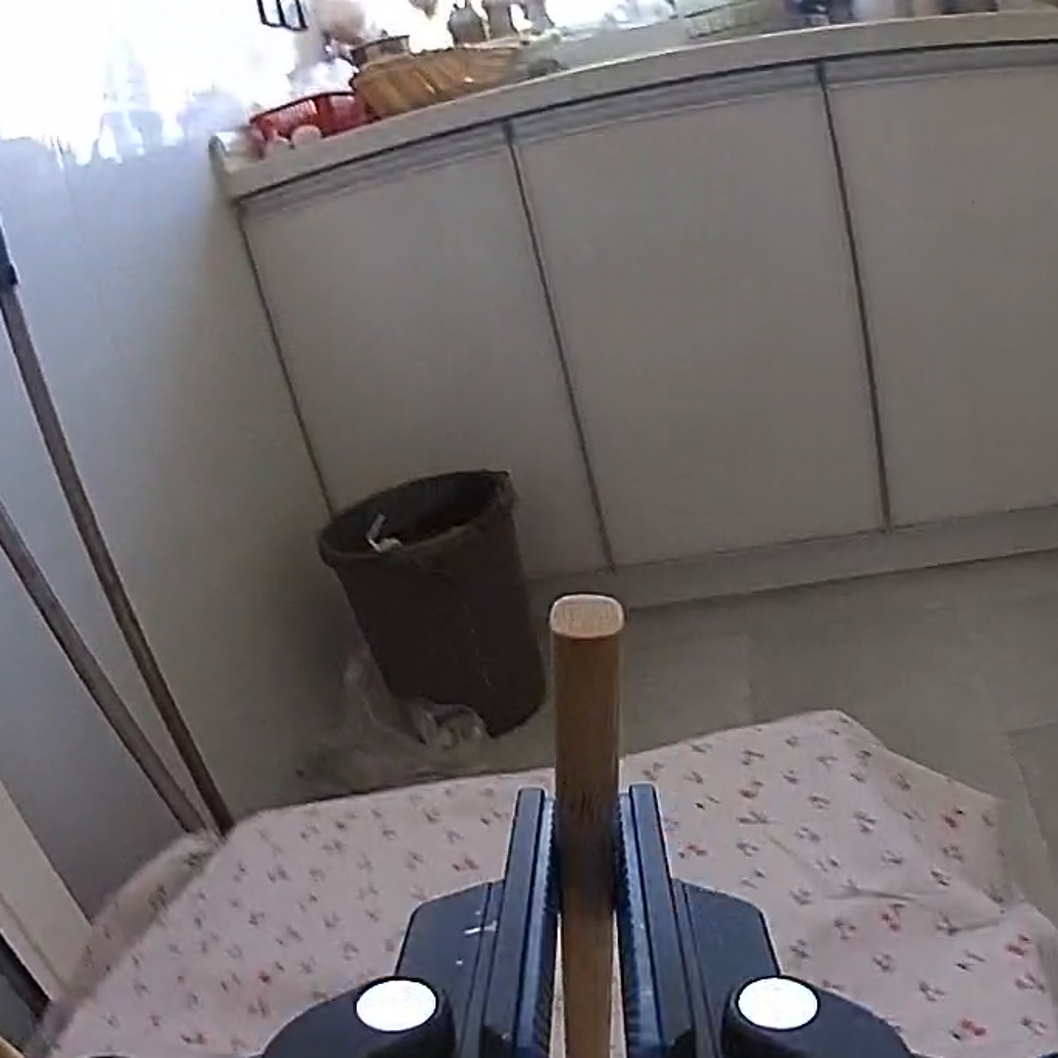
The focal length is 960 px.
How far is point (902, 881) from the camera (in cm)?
51.5
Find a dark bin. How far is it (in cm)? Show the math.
Position in the image: (428, 567)
Edge pixels: (357, 622), (528, 594)
Size in the image = √((528 - 357)² + (622 - 594)²) = 173 px
True size ≈ 21.8 cm
Depth = focal length × true size / size in the image = 960 × 21.8 / 173 = 121.0 cm
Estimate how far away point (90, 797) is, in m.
0.797
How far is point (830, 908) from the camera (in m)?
0.510
